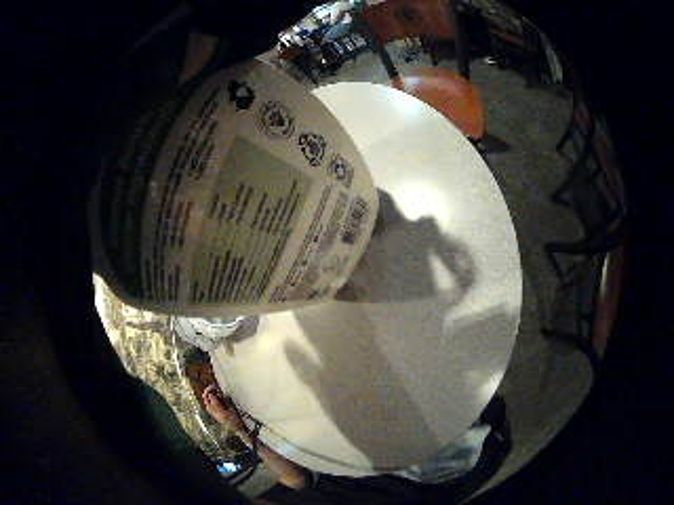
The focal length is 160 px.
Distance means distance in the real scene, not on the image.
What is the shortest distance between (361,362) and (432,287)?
9.1 cm

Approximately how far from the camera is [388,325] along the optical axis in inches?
4.75

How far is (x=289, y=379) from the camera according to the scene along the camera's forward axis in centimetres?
15.3

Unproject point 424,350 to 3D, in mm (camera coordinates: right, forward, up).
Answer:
(61, 96, -80)

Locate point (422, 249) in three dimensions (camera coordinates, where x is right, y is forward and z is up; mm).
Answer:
(68, 126, -5)

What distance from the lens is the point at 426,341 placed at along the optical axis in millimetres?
97

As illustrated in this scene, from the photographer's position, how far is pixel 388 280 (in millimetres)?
135

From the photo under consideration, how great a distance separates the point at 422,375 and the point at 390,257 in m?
0.103

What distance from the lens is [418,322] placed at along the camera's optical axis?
0.350ft

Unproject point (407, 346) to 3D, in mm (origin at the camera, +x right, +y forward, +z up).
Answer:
(51, 105, -80)

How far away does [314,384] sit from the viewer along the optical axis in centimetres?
13.5

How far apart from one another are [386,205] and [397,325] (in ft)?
0.385

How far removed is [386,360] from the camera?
0.109 meters

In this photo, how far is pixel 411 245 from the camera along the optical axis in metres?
0.132

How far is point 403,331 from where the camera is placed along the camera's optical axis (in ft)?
0.365
